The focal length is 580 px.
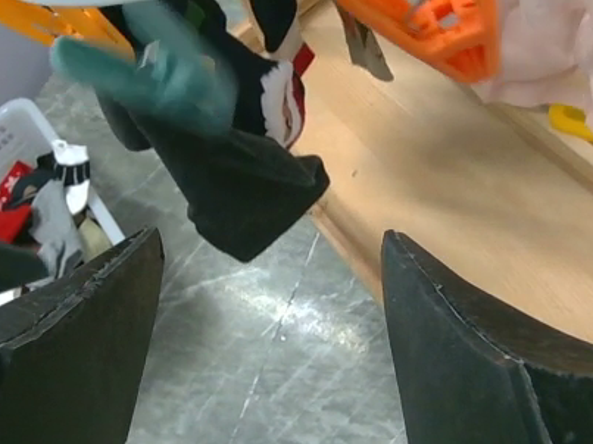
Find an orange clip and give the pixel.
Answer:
[440, 15]

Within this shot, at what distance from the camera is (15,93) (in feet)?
2.808

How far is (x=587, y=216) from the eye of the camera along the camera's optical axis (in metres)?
0.537

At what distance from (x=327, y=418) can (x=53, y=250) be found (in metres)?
0.308

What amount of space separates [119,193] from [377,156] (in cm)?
32.9

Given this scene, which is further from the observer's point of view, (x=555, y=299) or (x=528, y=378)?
(x=555, y=299)

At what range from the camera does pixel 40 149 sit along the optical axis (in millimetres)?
735

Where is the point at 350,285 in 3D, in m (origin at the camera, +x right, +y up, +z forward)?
(0.055, -0.063, 0.589)

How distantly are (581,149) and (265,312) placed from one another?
1.117 feet

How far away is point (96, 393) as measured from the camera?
0.104m

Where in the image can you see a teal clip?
[161, 74]

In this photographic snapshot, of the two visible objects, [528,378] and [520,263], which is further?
[520,263]

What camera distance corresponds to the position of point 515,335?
0.269 feet

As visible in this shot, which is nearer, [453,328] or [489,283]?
[453,328]

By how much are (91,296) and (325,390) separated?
0.484m

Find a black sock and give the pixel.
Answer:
(227,184)

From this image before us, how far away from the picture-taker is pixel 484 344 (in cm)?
7.7

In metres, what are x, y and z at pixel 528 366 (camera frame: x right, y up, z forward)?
(0.025, -0.016, 0.065)

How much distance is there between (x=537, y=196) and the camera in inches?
21.98

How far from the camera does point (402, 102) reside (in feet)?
2.116
